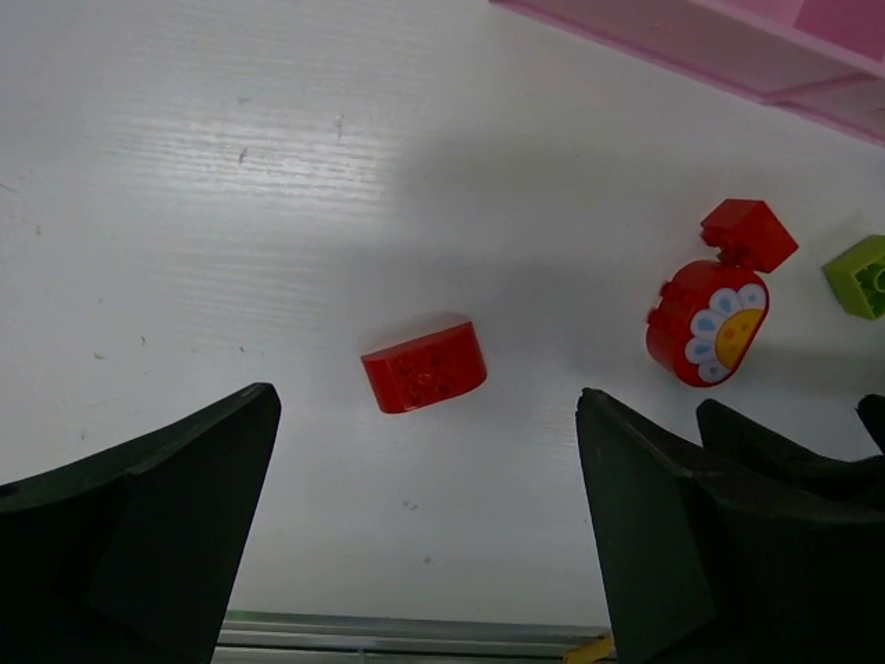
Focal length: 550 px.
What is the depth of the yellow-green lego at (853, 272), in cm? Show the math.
Physical span: about 3.6 cm
Opposite edges: (853, 246), (853, 314)
Apparent span = 314 - 246 = 68 px
Distance = focal length * physical span / apparent span = 550 * 3.6 / 68 = 29.1 cm
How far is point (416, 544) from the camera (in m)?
0.33
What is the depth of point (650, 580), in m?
0.09
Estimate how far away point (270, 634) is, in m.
0.34
